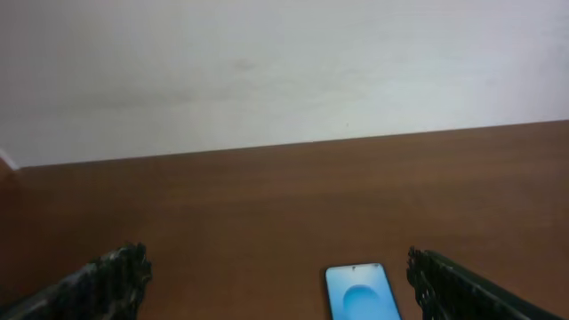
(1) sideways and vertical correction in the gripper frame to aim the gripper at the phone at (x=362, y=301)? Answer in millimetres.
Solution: Right by 91 mm, down by 225 mm.
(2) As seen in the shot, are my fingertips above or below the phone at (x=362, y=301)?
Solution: Above.
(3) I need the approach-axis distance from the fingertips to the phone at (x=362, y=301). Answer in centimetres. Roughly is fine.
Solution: 16 cm.
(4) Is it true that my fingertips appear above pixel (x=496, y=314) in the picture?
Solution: Yes.
